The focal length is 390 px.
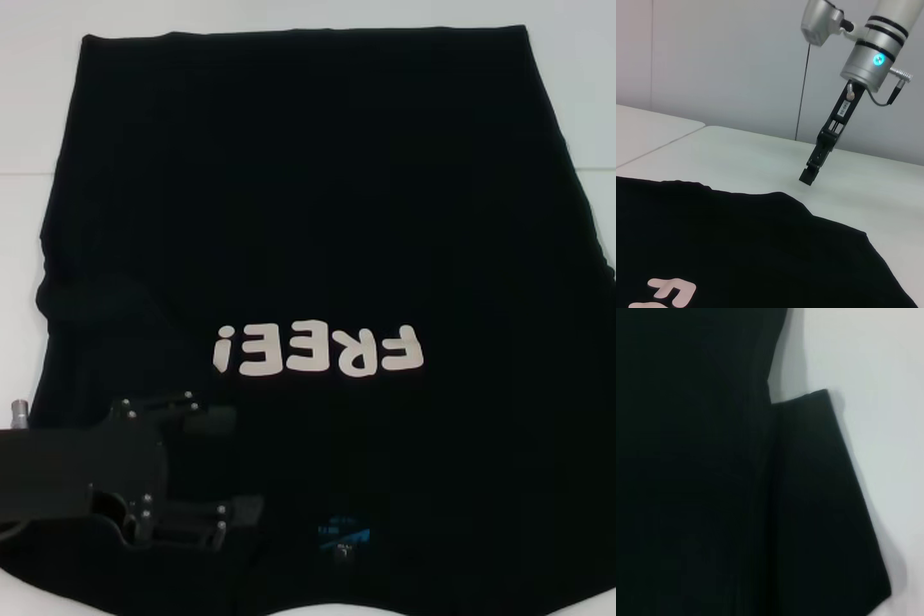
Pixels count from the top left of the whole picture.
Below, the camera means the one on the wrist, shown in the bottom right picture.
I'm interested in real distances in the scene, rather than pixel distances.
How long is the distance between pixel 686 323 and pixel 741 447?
4.80 inches

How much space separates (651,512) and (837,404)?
149 millimetres

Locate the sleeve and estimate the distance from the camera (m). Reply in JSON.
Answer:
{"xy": [828, 513], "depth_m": 0.241}

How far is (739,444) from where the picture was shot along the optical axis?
10.77 inches

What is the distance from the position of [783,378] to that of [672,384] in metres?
0.088

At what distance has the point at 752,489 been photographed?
0.259 m

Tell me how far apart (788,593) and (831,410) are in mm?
120

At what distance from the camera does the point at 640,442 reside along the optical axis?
0.297 m

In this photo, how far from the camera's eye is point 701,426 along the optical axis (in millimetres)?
287

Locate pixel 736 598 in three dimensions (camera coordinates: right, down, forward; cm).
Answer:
(-2.1, 8.4, 24.2)

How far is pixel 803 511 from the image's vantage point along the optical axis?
246 millimetres

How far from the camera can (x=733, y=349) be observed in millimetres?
299

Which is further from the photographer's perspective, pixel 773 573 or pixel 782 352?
pixel 782 352

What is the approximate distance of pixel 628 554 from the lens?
27.1 centimetres

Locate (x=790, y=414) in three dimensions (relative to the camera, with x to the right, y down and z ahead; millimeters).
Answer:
(14, -33, 269)

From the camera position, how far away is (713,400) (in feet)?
0.953
